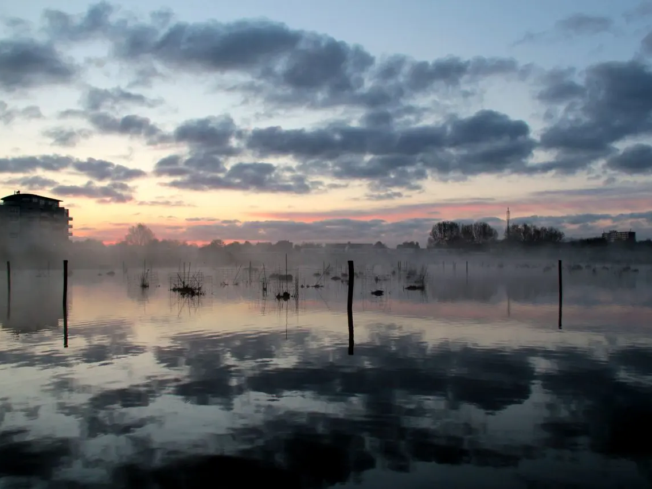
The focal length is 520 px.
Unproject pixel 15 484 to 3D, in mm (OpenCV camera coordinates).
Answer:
(-4491, 3466, 7497)

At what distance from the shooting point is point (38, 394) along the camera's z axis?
482 inches

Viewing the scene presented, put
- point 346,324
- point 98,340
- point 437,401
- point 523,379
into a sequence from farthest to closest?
point 346,324
point 98,340
point 523,379
point 437,401

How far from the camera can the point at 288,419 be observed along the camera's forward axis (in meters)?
10.4

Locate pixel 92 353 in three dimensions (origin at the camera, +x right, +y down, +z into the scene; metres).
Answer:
(-7.84, 3.69, 17.46)

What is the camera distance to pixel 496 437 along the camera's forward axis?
9.41 m

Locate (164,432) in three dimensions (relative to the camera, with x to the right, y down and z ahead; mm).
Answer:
(-2981, 3483, 9634)

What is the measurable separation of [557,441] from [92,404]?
31.0 feet

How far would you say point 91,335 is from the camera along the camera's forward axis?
2183cm

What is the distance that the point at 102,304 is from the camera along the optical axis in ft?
119

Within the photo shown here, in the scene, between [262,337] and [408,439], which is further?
[262,337]

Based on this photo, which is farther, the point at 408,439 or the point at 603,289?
the point at 603,289

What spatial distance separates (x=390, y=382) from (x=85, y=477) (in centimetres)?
780

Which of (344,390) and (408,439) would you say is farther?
(344,390)

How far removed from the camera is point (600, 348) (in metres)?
18.5

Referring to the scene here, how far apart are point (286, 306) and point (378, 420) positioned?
2477 cm

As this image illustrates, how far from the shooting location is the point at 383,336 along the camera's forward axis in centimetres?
2141

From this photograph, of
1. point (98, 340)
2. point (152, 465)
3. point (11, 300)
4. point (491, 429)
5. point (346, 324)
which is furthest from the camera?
point (11, 300)

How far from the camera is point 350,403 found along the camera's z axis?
11.5 metres

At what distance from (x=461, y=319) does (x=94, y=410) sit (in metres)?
20.1

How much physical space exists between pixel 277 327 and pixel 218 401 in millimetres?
12970

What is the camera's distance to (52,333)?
22025 mm

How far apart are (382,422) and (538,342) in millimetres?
11794
